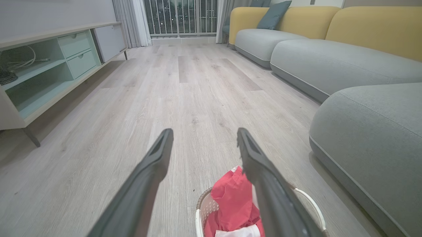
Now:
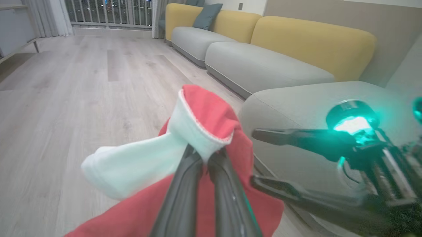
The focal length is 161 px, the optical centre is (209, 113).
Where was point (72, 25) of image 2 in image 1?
[151, 36]
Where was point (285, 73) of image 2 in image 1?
[377, 70]
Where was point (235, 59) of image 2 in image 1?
[308, 57]
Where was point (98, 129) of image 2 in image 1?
[171, 122]
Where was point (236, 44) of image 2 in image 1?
[308, 41]
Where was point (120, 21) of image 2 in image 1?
[189, 31]
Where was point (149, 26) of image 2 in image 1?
[214, 32]
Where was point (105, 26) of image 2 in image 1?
[176, 36]
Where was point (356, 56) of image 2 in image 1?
out of view
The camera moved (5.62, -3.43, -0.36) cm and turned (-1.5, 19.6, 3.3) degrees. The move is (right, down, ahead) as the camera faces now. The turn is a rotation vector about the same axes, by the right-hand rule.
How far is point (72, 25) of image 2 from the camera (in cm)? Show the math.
In image 1: (151, 36)
Lens distortion: too large to triangulate
Estimated depth ≈ 305.7 cm
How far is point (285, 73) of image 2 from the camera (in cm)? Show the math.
In image 1: (377, 70)
Lens distortion: too large to triangulate
Estimated depth ≈ 105.9 cm
